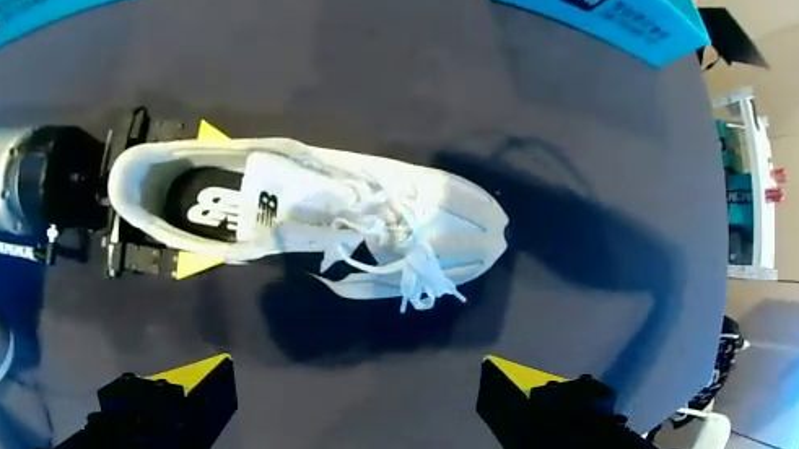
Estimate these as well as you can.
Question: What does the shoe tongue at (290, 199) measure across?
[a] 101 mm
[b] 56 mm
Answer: [b]

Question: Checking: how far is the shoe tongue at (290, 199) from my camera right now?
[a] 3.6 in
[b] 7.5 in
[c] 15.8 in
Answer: [b]

